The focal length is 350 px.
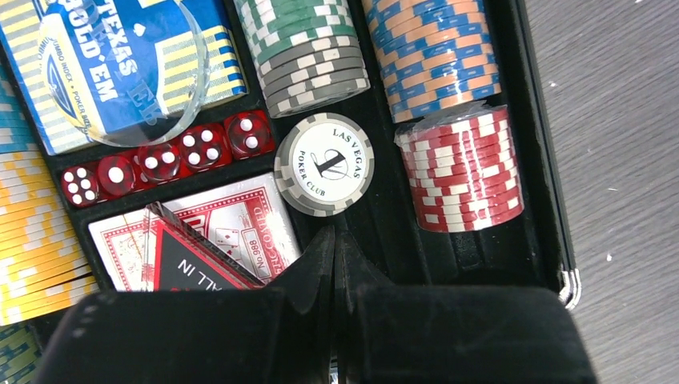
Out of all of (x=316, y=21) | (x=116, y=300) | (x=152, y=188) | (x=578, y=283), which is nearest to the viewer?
(x=116, y=300)

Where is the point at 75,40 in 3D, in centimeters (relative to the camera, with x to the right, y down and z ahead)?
(-10.1, -5.8, 13.1)

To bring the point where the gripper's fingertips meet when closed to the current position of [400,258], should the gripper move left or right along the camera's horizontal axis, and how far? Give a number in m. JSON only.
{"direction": "right", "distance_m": 0.031}

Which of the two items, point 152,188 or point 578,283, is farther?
point 152,188

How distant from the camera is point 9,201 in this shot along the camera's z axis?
0.449 ft

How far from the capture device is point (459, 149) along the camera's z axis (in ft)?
0.371

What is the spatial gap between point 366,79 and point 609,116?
11.4 cm

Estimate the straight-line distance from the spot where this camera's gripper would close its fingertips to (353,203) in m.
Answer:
0.018

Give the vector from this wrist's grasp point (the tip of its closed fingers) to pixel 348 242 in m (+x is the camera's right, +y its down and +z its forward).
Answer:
(0.006, -0.001, -0.030)

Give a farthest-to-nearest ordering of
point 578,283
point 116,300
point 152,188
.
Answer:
point 152,188
point 578,283
point 116,300

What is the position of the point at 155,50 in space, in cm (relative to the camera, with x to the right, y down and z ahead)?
(-6.9, -5.4, 13.0)

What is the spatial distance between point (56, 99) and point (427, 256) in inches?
6.47

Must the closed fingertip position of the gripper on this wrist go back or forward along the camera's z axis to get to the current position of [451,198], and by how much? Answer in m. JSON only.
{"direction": "back", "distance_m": 0.031}

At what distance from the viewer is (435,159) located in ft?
0.383

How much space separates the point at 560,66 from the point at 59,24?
0.204 meters

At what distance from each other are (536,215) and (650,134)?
0.239 ft

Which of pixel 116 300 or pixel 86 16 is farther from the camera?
pixel 86 16

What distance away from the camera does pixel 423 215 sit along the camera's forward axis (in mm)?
129

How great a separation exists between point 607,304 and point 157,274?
0.211 meters

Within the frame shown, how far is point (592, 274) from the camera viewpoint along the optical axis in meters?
0.166

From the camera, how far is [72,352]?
0.099 ft

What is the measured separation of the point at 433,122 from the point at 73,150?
0.150m

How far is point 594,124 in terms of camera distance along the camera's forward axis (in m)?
0.153

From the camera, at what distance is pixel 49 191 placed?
0.149m

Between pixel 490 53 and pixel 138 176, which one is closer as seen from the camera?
pixel 490 53

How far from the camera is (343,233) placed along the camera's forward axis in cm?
13.1

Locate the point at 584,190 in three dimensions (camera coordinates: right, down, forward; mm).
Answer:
(114, -1, 159)
